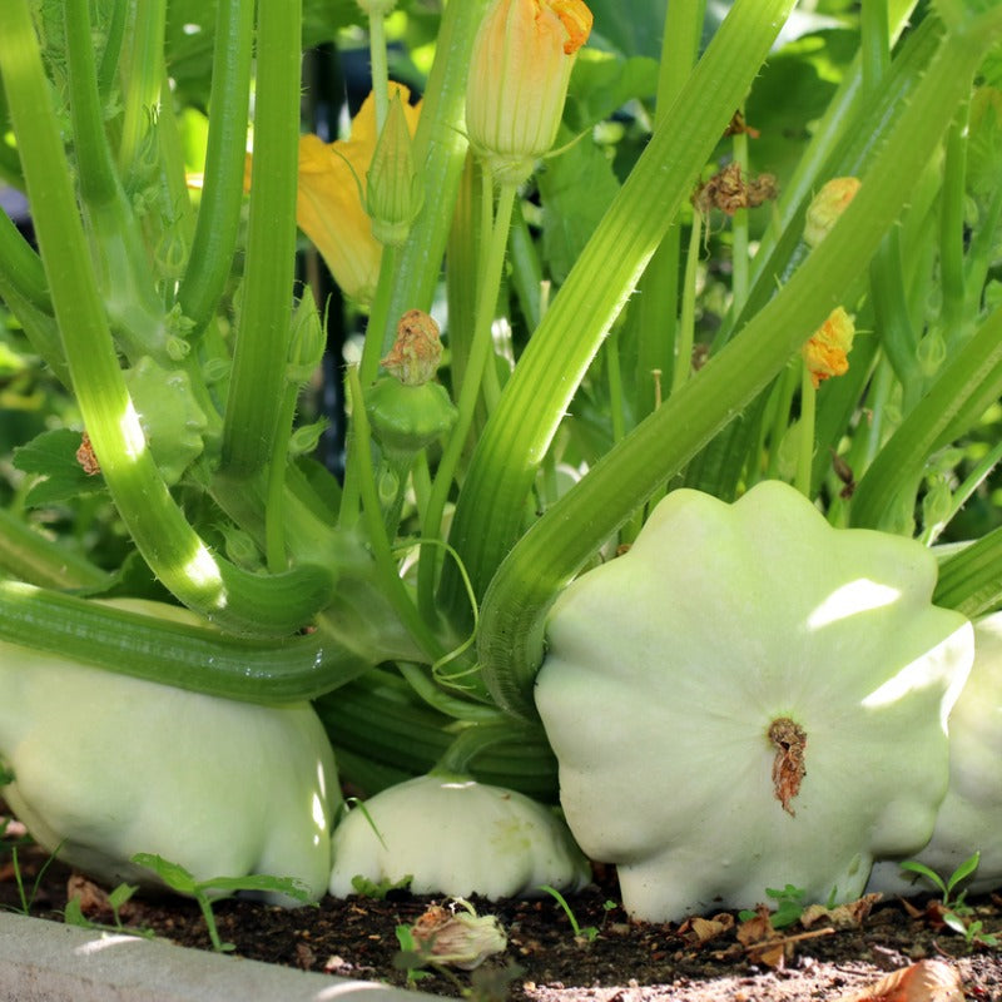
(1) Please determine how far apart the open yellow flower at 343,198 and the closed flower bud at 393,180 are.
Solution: approx 11.7 cm
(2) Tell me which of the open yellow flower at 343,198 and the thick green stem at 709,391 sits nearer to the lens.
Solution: Looks like the thick green stem.
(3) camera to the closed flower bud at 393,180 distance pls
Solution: Estimated at 91.2 cm.
